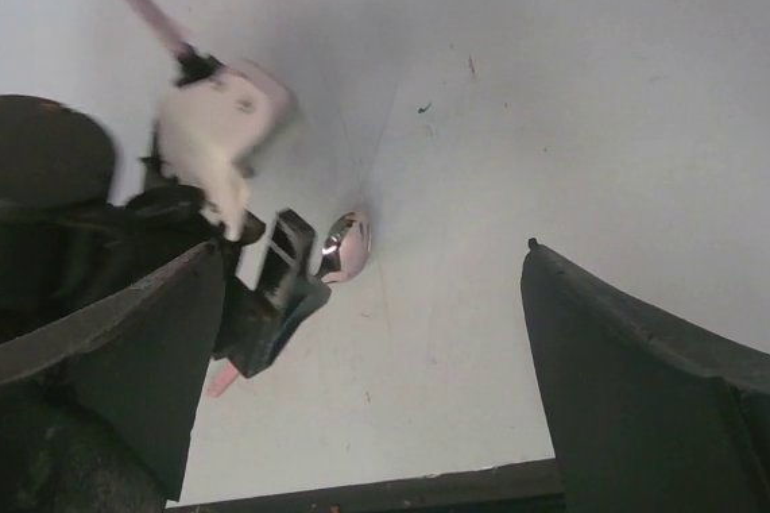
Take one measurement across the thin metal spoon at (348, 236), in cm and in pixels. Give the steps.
True span ~ 5.5 cm
Opposite edges: (339, 282), (354, 211)
Span in pixels = sqrt((354 - 339)**2 + (282 - 211)**2) = 73 px
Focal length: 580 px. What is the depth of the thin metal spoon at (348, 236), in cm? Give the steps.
Depth = focal length * true span / span in pixels = 580 * 5.5 / 73 = 43.7 cm
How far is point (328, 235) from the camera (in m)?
0.442
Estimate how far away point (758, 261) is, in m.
0.323
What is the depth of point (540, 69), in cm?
40.2
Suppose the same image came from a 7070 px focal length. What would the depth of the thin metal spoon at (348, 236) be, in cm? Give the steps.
Depth = focal length * true span / span in pixels = 7070 * 5.5 / 73 = 532.7 cm
